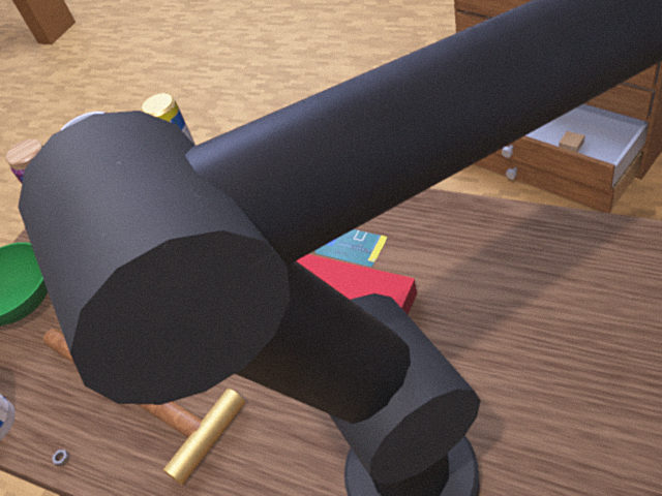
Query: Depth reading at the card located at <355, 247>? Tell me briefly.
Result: Somewhere near 89.5 centimeters.
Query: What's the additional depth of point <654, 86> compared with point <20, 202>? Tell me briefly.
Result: By about 113.3 centimeters.
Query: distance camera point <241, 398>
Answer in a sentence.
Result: I'd estimate 75.5 centimeters.
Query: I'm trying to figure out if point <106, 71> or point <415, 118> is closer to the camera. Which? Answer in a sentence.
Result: Point <415, 118> is closer to the camera.
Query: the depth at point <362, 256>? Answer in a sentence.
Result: It's 88.2 centimeters away.
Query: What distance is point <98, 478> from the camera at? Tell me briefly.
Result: Around 74.8 centimeters.
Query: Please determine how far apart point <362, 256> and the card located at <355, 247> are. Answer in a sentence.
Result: That's roughly 2.0 centimeters.
